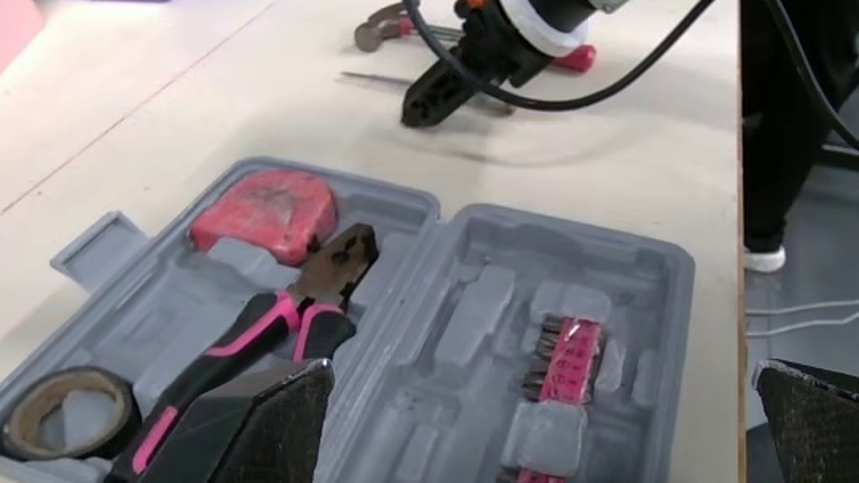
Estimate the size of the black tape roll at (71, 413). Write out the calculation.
Real size ≈ 4.7 cm
Endpoints: (9, 416), (137, 410)
Size in the image = √((137 - 9)² + (416 - 410)²) = 128 px
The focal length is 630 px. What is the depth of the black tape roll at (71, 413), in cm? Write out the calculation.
Depth = focal length · real size / size in the image = 630 · 4.7 / 128 = 23.1 cm
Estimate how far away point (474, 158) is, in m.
0.380
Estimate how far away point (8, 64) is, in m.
0.447
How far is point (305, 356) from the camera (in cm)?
26.0
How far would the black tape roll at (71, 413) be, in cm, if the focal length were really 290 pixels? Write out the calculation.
Depth = focal length · real size / size in the image = 290 · 4.7 / 128 = 10.6 cm
